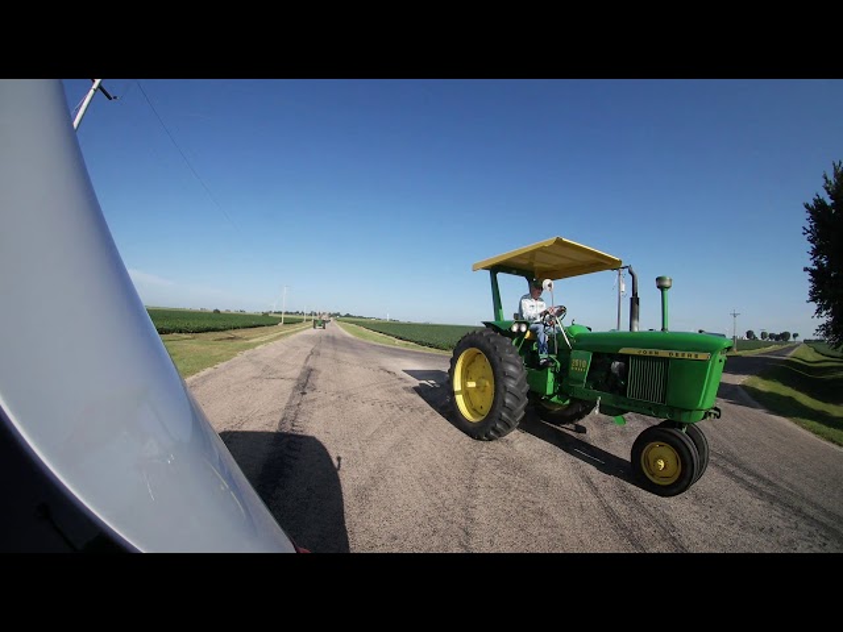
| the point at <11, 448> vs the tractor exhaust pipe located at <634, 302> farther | The tractor exhaust pipe located at <634, 302>. |
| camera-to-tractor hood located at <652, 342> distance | 437 cm. |
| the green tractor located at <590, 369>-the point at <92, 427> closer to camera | The point at <92, 427>. |
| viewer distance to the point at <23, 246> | 152 cm. |
